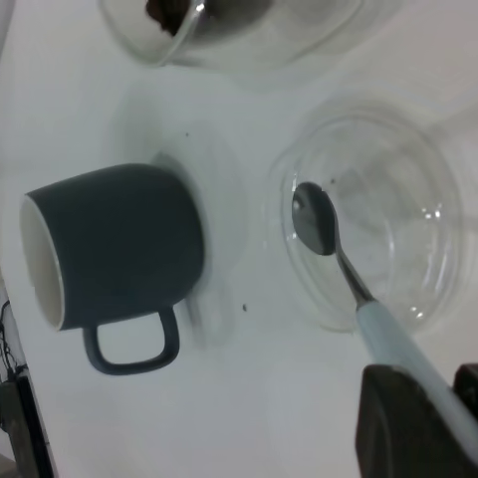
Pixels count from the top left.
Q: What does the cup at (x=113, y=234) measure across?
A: about 0.106 metres
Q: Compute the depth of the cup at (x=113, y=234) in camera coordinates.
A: about 0.318 metres
